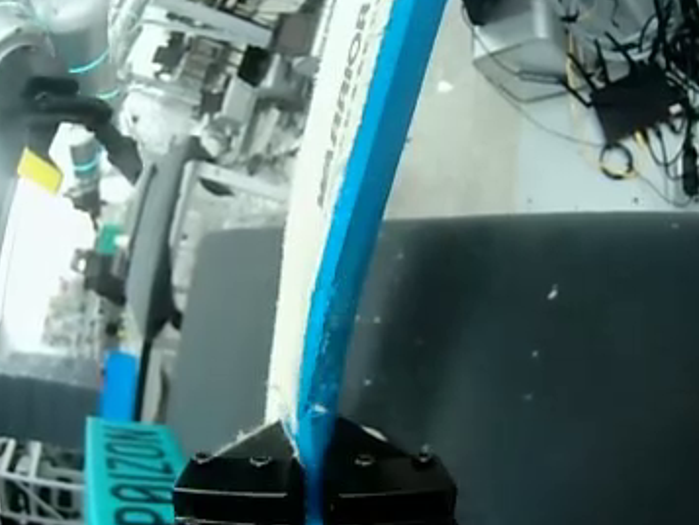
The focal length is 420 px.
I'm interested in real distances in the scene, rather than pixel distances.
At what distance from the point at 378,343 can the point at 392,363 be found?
1.9 cm

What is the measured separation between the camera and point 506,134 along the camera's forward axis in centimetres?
111.7

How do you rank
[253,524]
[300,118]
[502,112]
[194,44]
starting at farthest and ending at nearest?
1. [194,44]
2. [300,118]
3. [502,112]
4. [253,524]

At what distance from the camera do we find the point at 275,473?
0.079m

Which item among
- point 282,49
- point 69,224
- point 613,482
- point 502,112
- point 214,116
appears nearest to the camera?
point 613,482

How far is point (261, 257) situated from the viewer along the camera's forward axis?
0.473 meters

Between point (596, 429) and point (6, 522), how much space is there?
457.5cm

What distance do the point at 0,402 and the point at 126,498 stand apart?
63.42 inches

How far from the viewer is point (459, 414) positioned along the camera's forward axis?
7.98 inches

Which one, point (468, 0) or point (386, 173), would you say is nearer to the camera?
point (386, 173)

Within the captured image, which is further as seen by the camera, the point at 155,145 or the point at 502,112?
the point at 155,145

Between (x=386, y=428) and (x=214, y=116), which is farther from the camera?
(x=214, y=116)

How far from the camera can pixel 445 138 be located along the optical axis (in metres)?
1.334

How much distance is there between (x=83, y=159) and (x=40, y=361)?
113.4cm

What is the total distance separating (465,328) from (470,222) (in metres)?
0.061

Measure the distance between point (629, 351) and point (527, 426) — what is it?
5.9 cm

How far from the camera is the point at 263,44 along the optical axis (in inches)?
77.52

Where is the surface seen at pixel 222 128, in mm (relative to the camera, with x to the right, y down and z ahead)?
(-1051, -1138, 3236)

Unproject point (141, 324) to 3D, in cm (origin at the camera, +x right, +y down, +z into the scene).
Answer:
(-71.6, 21.3, 129.5)

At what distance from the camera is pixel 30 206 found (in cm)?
381.6

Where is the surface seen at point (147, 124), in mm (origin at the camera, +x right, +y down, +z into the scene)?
(-2339, -1654, 4266)

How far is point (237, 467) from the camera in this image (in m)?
0.081

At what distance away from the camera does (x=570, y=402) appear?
6.09 inches
